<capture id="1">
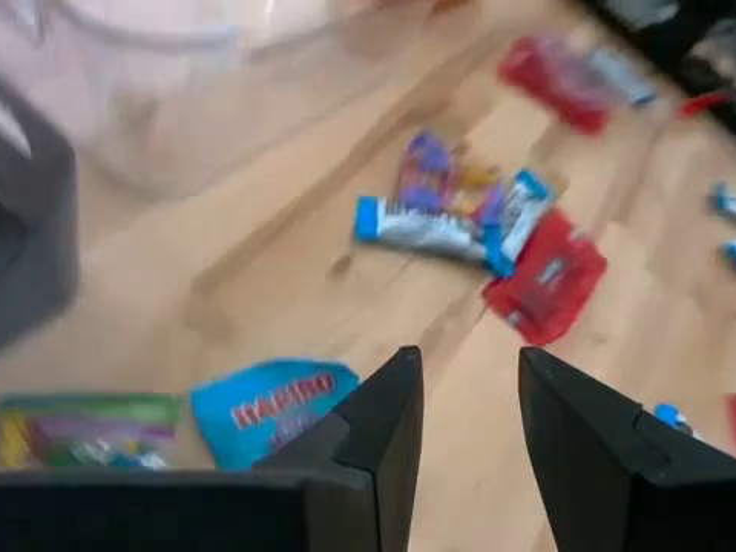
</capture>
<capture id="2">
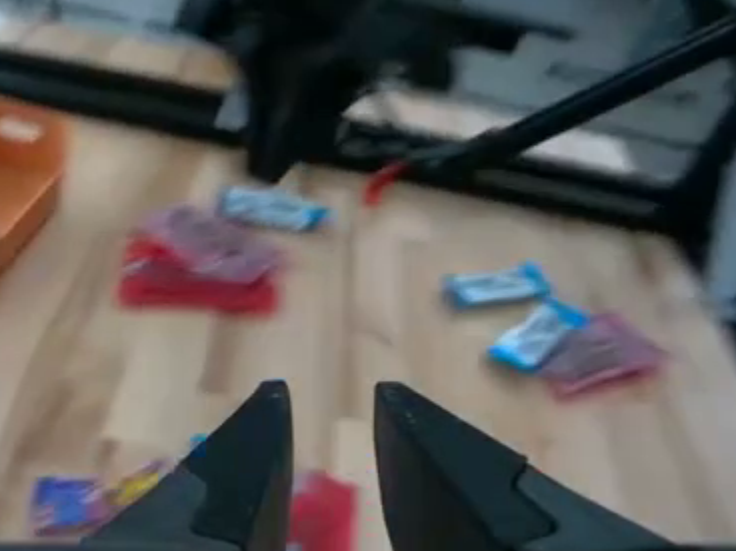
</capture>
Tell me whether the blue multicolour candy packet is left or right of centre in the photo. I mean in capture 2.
right
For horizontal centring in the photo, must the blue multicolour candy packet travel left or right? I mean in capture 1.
right
